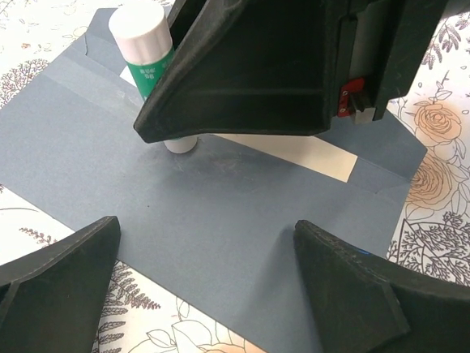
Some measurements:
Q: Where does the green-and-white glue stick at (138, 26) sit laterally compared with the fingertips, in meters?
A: Roughly 0.022 meters left for the green-and-white glue stick at (138, 26).
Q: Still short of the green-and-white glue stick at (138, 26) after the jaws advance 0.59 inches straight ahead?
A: yes
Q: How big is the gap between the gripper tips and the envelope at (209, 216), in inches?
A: The envelope at (209, 216) is 0.3 inches away.
